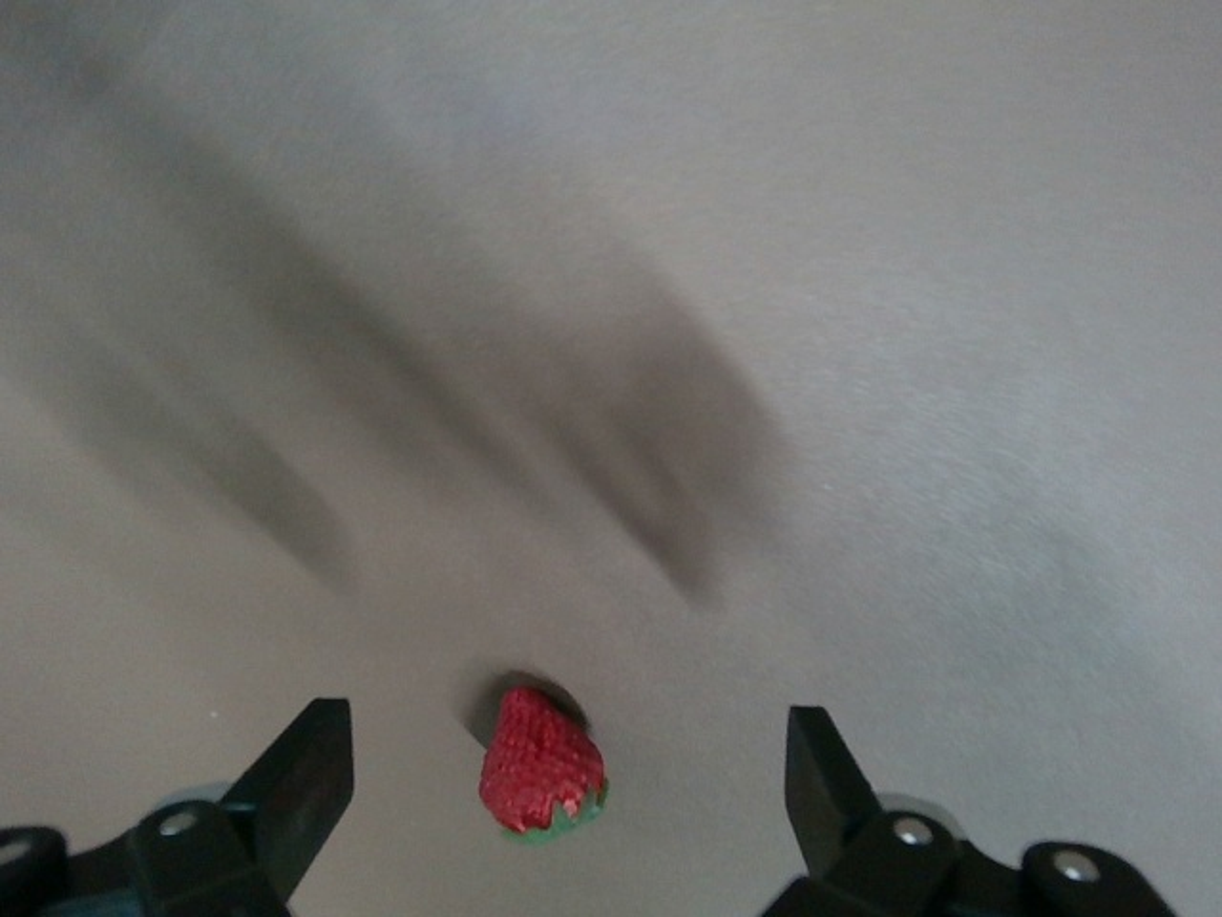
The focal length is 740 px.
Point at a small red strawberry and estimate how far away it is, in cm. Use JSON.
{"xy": [541, 782], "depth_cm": 18.7}
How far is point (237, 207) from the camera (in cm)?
15.7
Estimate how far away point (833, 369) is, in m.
0.16
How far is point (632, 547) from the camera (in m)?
0.18
